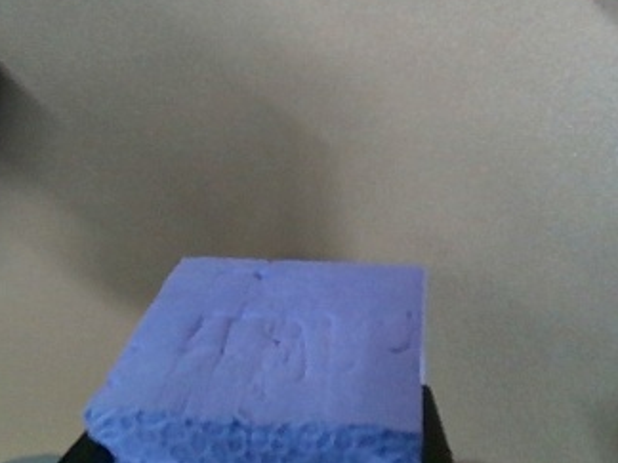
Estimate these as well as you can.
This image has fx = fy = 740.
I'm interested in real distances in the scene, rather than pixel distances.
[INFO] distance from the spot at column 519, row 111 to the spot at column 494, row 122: 0.7 cm
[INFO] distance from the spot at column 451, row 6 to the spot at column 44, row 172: 13.2 cm
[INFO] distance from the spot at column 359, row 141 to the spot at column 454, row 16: 4.4 cm
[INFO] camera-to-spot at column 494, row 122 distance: 20.5 cm
